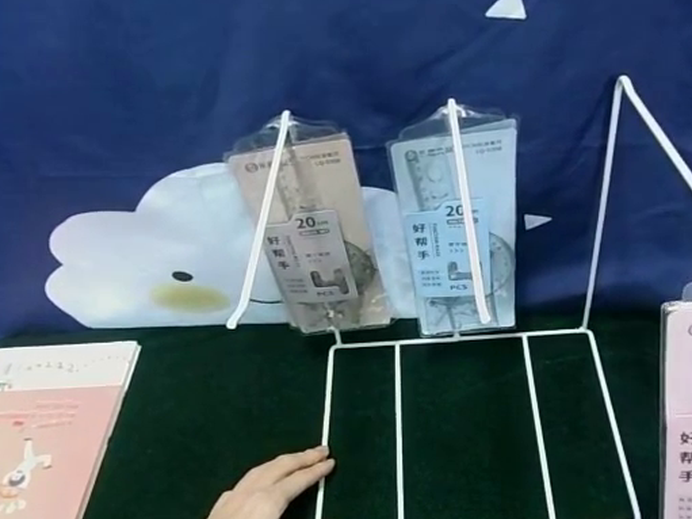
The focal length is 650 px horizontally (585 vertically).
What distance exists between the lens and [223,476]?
574mm

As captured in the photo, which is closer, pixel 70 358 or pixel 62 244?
pixel 62 244

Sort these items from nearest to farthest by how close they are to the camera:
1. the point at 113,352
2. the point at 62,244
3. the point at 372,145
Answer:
the point at 372,145, the point at 62,244, the point at 113,352

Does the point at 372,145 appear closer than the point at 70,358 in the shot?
Yes

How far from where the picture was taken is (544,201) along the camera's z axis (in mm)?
536

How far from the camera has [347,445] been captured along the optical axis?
573mm

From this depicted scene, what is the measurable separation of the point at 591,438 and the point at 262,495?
0.921 feet

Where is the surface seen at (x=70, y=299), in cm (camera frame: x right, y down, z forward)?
(-28.5, 4.7, 69.9)

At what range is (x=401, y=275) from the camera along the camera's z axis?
0.614 meters

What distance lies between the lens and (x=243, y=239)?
0.549m

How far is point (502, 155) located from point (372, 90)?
102 millimetres

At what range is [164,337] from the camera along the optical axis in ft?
2.410

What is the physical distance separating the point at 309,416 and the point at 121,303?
23.9 cm

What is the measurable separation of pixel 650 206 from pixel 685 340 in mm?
264

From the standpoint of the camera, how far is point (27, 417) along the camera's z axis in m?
0.658

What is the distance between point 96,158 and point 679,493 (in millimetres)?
453

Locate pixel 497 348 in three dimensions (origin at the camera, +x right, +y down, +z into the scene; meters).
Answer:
(0.149, 0.096, 0.618)

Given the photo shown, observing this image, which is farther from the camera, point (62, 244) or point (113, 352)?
point (113, 352)

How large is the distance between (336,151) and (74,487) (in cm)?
41.3

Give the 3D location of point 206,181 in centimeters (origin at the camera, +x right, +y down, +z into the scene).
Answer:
(-10.2, -6.4, 50.0)

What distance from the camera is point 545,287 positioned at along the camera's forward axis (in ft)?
1.982

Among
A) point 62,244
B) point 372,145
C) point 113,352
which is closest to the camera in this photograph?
point 372,145

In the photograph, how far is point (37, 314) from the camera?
72.7cm
